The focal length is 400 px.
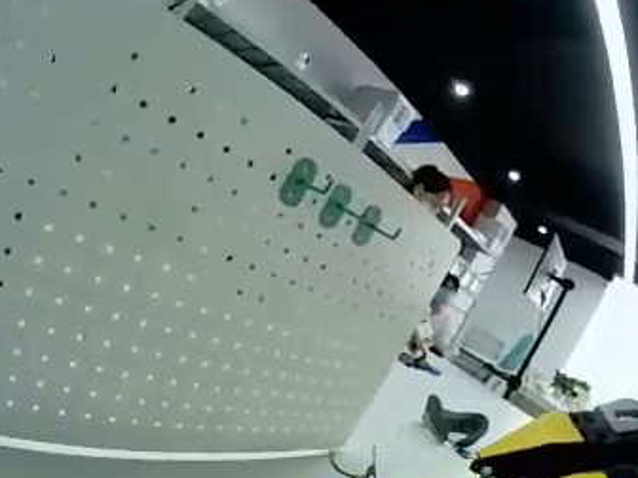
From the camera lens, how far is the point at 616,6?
118.2 cm

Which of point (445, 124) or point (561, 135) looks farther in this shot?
point (445, 124)

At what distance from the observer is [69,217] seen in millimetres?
247

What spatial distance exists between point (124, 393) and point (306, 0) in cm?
318.8

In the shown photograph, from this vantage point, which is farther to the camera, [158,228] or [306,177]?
[306,177]

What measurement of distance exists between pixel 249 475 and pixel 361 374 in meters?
0.203

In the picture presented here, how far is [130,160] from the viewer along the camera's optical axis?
0.262 m

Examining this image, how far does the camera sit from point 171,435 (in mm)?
357

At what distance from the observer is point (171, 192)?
0.289 meters

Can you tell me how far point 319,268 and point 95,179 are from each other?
0.767 feet

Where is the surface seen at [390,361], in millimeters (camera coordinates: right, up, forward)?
(100, -173, 545)

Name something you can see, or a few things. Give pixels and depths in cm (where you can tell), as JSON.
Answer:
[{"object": "white perforated mounting board", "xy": [93, 257], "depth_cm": 26.7}, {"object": "hook assembly", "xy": [371, 473]}]

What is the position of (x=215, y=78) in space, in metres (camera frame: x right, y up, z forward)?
(-0.079, 0.121, 0.277)

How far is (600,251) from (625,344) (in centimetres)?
139.4

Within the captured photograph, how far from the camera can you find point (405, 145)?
12.932 feet

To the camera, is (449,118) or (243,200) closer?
(243,200)

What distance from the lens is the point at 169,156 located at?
279 mm

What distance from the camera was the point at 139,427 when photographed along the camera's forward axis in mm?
332
